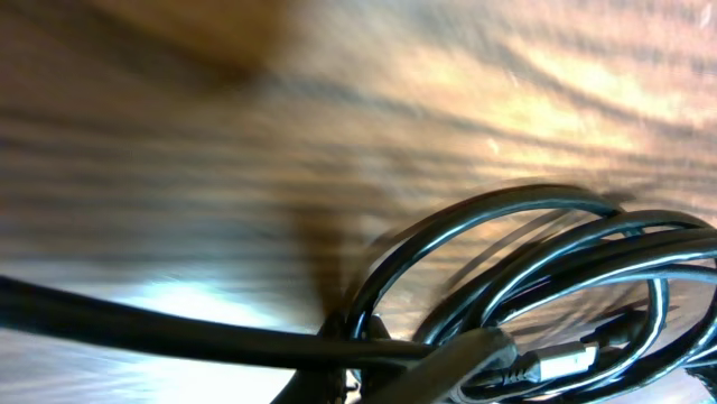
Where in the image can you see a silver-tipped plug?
[565,361]

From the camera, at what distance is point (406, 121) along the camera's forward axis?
64 mm

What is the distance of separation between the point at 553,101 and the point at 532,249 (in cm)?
4.3

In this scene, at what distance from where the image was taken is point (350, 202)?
0.236 ft

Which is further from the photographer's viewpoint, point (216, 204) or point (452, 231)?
point (452, 231)

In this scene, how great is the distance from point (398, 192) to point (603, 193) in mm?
65

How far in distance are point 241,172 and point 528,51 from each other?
0.054 metres

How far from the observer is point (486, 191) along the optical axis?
0.273ft

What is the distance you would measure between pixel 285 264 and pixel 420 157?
36 millimetres

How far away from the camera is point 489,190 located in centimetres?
8.3

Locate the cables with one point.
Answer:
(537,269)

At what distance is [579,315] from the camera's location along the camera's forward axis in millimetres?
147

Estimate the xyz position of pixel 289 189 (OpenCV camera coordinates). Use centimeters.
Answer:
(-1.2, -0.3, 6.5)

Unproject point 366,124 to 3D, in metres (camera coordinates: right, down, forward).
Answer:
(0.001, -0.013, 0.062)

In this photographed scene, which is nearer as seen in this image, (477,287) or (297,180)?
(297,180)

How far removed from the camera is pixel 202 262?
69mm

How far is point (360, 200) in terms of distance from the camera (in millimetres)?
72

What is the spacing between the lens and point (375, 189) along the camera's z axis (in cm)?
7.2
